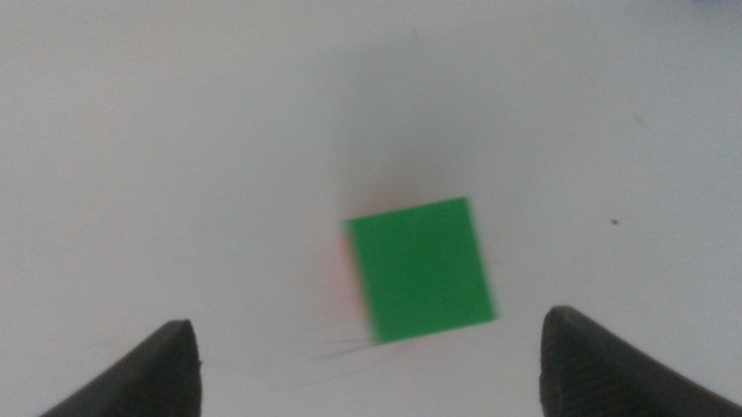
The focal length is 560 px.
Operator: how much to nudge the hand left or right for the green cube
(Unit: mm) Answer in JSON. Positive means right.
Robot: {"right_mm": 17}
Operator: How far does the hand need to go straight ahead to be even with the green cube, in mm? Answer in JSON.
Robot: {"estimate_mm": 79}
